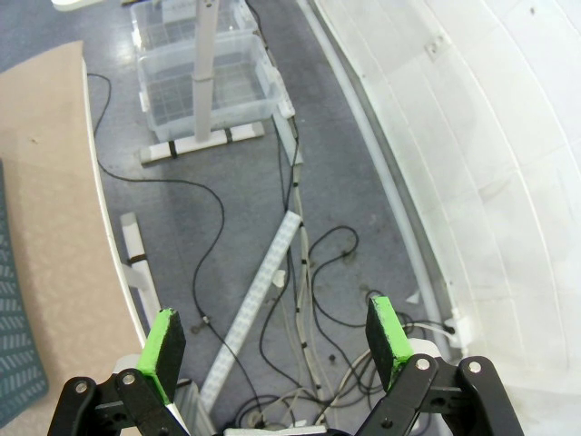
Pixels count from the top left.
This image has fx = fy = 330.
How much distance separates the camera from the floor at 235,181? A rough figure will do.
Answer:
The depth is 123 cm.
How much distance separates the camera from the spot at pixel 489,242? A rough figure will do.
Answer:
The depth is 101 cm.
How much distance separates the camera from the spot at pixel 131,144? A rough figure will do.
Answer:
The depth is 117 cm.
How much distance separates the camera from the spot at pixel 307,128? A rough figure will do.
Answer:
The depth is 136 cm.
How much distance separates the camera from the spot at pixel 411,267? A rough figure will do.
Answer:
The depth is 134 cm.
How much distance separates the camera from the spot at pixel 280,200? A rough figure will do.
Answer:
The depth is 126 cm.
